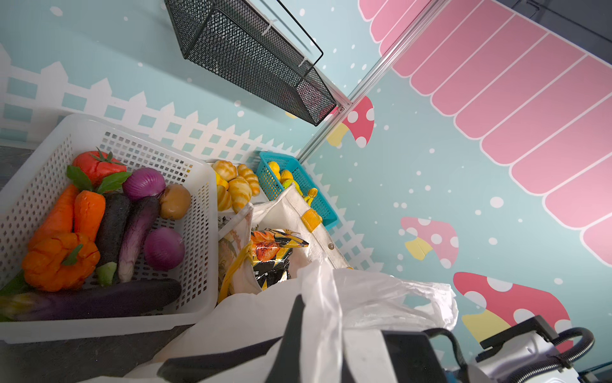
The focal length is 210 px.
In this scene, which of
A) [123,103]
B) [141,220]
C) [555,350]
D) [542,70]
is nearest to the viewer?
[555,350]

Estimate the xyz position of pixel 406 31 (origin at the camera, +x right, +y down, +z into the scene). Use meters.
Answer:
(0.355, -0.525, 0.783)

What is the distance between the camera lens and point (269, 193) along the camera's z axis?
79.0 centimetres

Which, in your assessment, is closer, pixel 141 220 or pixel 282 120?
pixel 141 220

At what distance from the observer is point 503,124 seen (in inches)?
25.13

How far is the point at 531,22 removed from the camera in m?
0.617

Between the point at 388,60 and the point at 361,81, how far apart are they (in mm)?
116

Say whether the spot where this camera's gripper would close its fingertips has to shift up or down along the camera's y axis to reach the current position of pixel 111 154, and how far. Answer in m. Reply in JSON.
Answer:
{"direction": "up", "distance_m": 0.107}

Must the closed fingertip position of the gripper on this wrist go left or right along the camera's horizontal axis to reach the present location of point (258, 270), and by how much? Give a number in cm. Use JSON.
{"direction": "left", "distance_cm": 9.5}

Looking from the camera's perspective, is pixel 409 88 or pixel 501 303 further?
pixel 409 88

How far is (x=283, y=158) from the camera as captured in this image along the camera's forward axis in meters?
0.924

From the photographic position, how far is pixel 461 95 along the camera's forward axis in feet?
2.297

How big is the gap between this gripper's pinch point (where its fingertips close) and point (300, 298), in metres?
0.011

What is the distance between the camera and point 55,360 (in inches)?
10.67

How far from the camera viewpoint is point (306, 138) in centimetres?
94.7

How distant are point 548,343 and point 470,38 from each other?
0.792 meters

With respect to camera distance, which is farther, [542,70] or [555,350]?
[542,70]

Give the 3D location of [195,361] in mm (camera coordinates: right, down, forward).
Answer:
(-59, 86, 111)

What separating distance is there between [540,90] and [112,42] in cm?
102.7

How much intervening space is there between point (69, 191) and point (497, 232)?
39.70 inches

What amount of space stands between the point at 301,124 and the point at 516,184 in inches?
27.93

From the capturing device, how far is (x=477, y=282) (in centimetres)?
64.9

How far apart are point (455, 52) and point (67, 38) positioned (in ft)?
3.215

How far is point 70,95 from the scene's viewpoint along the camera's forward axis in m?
0.403

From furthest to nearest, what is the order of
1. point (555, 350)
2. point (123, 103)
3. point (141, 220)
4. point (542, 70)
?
point (542, 70), point (123, 103), point (141, 220), point (555, 350)

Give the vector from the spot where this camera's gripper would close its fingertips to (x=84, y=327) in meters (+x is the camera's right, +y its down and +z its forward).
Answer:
(-0.247, 0.096, 0.141)

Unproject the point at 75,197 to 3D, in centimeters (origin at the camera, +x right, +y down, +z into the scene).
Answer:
(-40.3, 2.0, 36.7)
